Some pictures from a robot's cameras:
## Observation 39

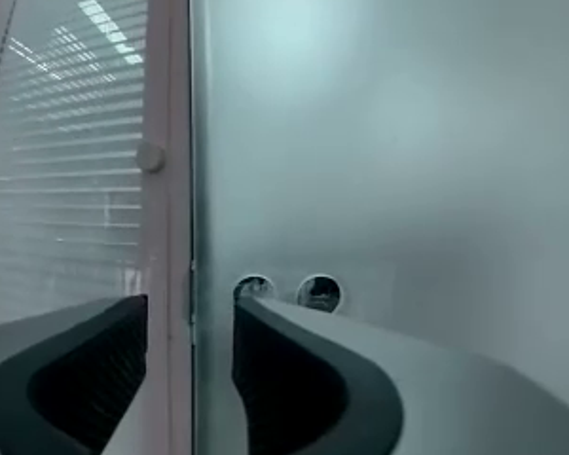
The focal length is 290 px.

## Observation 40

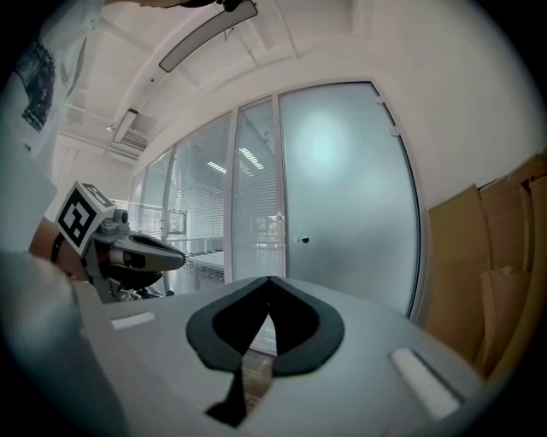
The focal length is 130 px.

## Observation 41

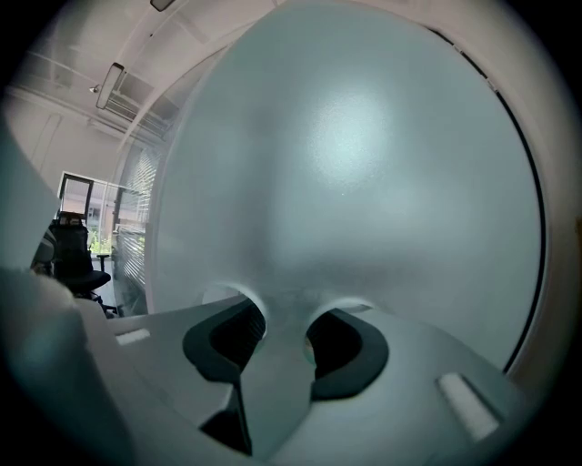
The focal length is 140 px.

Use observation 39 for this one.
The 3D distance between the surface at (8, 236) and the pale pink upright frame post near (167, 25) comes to 339 mm.
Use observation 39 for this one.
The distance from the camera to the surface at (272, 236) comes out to 282 mm.
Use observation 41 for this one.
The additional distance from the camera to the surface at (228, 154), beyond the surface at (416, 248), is 105 mm.
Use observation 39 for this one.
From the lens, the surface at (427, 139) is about 287 mm away.
